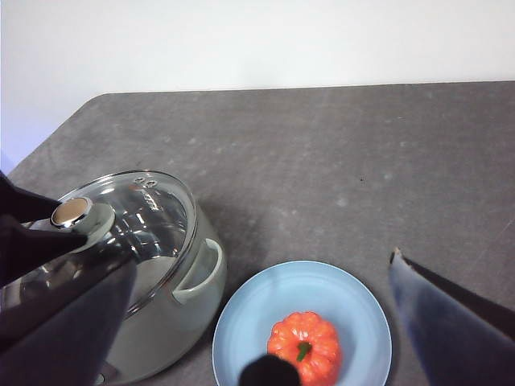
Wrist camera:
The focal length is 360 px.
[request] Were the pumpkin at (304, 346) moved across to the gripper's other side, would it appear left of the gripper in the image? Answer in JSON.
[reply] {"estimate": "yes"}
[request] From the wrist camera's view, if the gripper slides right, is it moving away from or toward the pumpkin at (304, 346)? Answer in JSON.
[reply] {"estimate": "toward"}
